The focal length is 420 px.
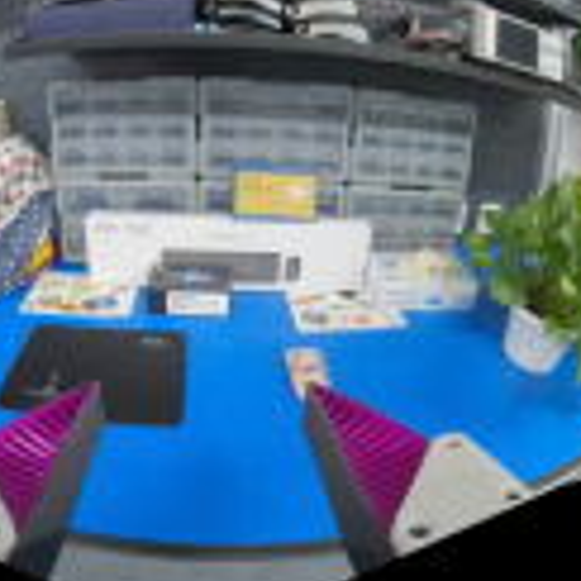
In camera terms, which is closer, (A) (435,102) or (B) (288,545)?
(B) (288,545)

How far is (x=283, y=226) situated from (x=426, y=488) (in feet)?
2.241

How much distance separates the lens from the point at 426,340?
721mm

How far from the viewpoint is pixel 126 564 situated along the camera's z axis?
39.50 inches

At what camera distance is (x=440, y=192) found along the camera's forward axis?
84.7 cm

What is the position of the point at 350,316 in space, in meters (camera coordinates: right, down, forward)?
(0.112, 0.050, 0.768)

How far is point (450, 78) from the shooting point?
0.877m

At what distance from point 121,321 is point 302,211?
1.226ft

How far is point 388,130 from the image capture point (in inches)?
29.96

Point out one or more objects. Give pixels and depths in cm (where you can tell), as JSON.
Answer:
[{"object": "long white box", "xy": [226, 254], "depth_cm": 76.4}, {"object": "blue table", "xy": [211, 459], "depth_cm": 46.2}, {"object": "green potted plant", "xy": [569, 269]}]

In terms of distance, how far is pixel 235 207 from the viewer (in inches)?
28.35

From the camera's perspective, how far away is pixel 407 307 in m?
0.794

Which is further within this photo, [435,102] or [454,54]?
[435,102]

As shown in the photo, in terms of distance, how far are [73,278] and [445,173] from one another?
0.808 meters

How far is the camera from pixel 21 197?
2.320 ft

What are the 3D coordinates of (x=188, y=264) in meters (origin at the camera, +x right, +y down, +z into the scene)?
(-0.189, -0.047, 0.759)

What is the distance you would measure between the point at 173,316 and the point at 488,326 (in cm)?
60.7

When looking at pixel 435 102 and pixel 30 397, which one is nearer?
pixel 30 397
